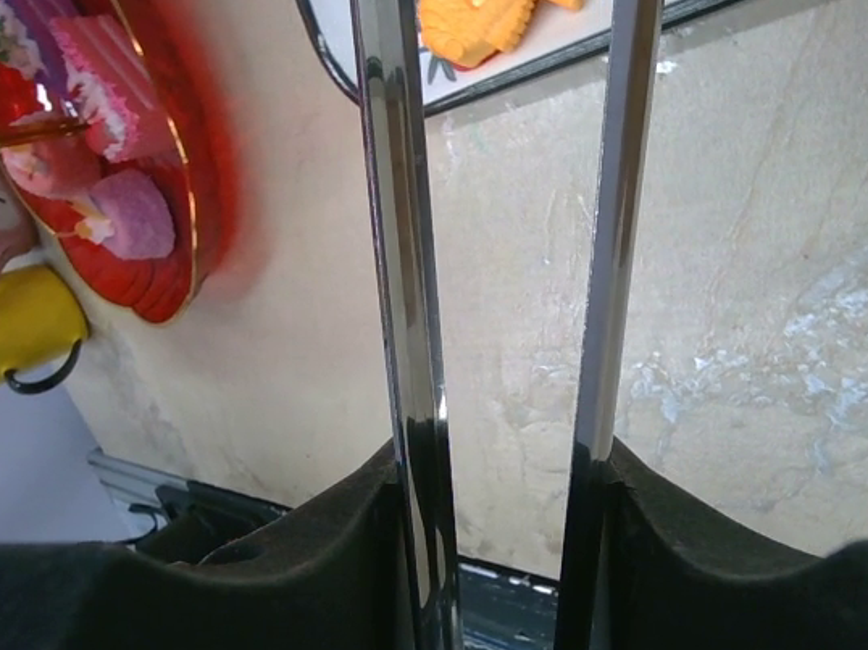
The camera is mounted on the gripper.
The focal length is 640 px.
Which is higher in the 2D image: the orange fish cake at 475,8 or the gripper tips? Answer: The orange fish cake at 475,8.
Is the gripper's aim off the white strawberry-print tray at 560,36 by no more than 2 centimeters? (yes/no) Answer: No.
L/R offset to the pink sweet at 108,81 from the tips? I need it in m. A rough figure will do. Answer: Left 0.20 meters.
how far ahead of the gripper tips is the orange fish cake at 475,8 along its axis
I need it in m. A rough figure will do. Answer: About 0.12 meters.
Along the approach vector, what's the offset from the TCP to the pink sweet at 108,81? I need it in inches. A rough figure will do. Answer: About 9 inches.
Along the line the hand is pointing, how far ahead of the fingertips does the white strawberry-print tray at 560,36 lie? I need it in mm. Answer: About 116 millimeters.
